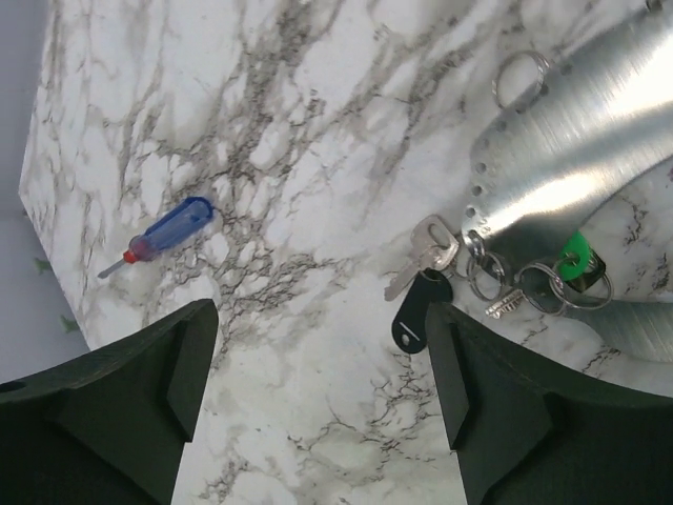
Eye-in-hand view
Is the target, the blue-handled screwdriver @ (192, 215), left or right of where the fingers are?
=> left
what's the forward distance to the blue-handled screwdriver @ (192, 215) from the fingertips along the gripper's pointing direction
(in mm) A rough figure will do. Number only.
=> 131
How far forward, along the gripper's axis, is the green tag @ (578, 247) from the tips of the jaws, in mm? A rough figure will do. Number only.
=> 24
What's the lateral misalignment of the green tag @ (578, 247) relative to the jaws, in mm? A rough figure will do. Number only. Count right as positive.
=> 100
